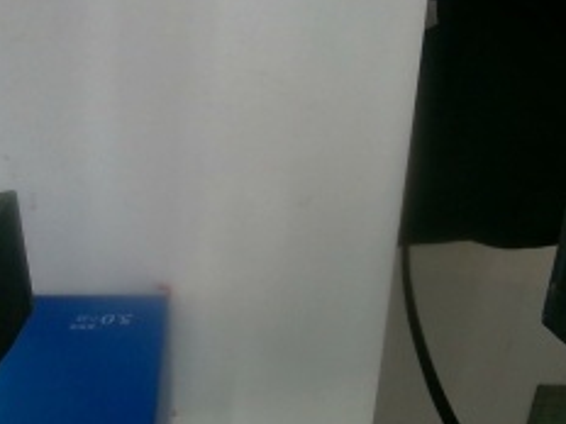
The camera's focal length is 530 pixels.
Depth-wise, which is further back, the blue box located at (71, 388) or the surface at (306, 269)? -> surface at (306, 269)
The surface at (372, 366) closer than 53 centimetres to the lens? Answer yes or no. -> Yes
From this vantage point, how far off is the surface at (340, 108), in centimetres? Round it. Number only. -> 31
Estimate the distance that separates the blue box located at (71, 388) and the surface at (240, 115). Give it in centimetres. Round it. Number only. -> 17
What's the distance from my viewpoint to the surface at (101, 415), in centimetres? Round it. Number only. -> 23
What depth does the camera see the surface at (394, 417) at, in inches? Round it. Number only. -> 49
